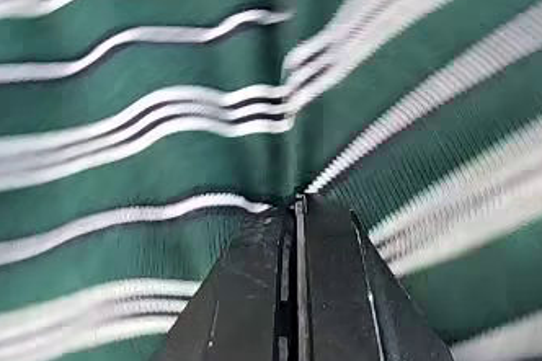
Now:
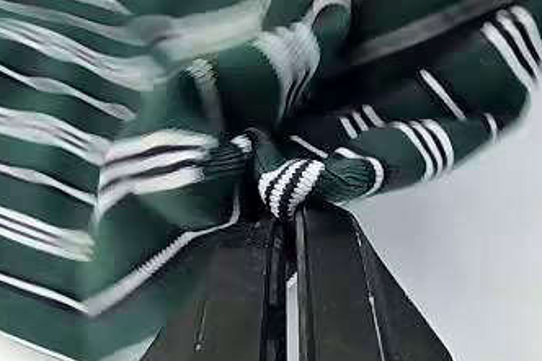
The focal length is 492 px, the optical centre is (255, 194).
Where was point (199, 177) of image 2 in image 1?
moved
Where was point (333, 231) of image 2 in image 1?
on the gripper
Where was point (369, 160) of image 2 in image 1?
moved
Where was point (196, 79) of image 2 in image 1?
moved
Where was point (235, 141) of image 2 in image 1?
moved
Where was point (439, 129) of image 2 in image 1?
moved
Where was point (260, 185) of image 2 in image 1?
moved
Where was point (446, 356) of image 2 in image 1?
on the gripper
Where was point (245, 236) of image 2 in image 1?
on the gripper
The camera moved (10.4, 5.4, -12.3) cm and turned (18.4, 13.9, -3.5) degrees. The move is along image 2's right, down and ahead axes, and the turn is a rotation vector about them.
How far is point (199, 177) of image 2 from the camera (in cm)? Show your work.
In image 1: it moved, so can't triangulate
Depth by eye ≈ 8.8 cm
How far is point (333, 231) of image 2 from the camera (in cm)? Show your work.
In image 1: it moves with the camera, so can't triangulate
Depth by eye ≈ 7.8 cm
